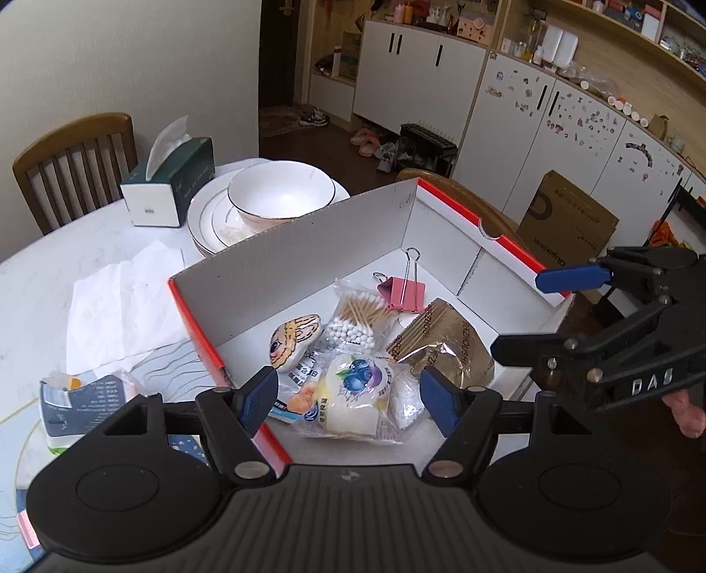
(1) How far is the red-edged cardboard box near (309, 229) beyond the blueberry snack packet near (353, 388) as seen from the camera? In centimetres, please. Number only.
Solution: 6.4
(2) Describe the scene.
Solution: A black gripper with blue-tipped jaws is over an open white box with red edges, which holds several small packets, cotton swabs and a pink binder clip. Around it on the table are a tissue box, stacked white dishes and a napkin. A wooden chair and white cabinets are in the background.
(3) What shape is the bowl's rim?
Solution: Round
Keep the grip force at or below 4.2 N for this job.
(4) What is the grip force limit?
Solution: 4.2 N
